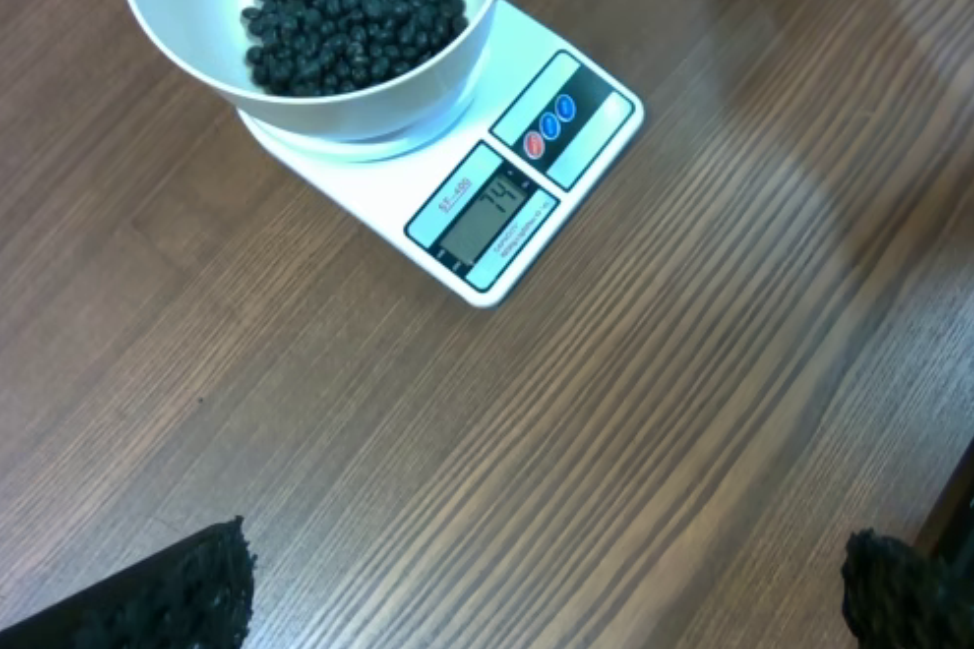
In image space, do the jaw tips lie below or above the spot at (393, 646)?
Above.
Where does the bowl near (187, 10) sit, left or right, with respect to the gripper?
Left.
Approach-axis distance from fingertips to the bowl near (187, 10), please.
0.263 meters.
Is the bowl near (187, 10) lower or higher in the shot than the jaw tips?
Higher.
